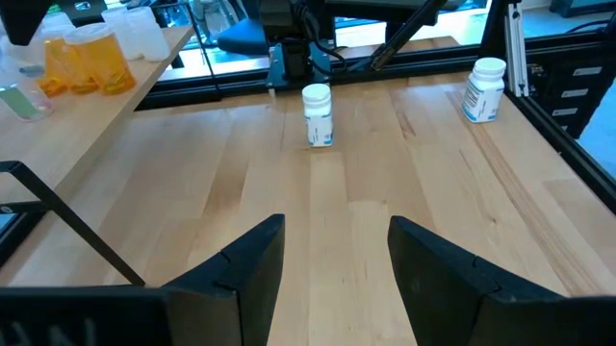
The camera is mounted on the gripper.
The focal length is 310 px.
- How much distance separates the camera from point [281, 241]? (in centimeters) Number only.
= 9.0
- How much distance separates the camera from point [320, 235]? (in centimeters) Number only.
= 35.9
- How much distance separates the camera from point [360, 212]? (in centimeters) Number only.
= 37.5
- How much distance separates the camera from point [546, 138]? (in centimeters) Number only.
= 44.4
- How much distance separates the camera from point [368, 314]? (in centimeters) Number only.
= 28.7
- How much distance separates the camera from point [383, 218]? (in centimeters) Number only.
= 36.5
